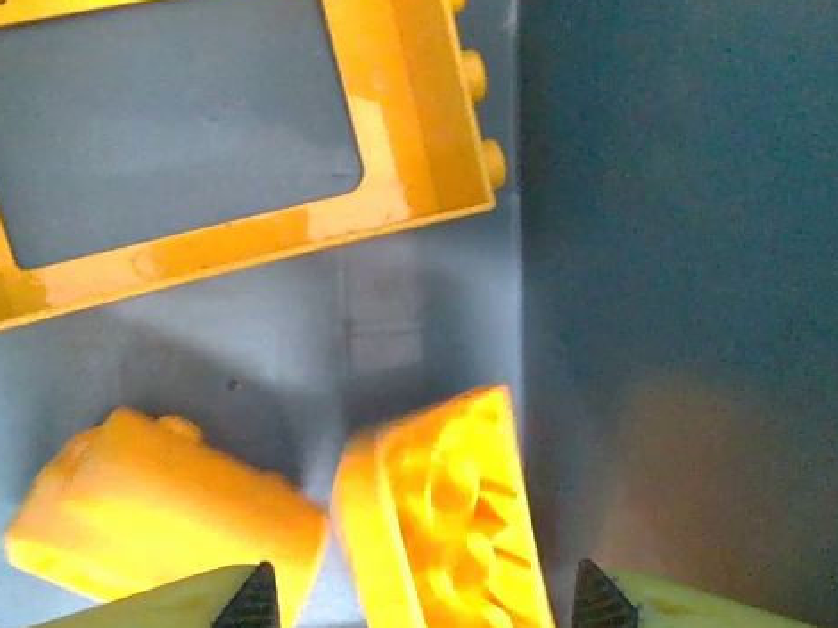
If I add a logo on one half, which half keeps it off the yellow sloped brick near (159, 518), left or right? Right.
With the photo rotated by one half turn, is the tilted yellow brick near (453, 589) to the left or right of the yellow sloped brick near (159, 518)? Left.
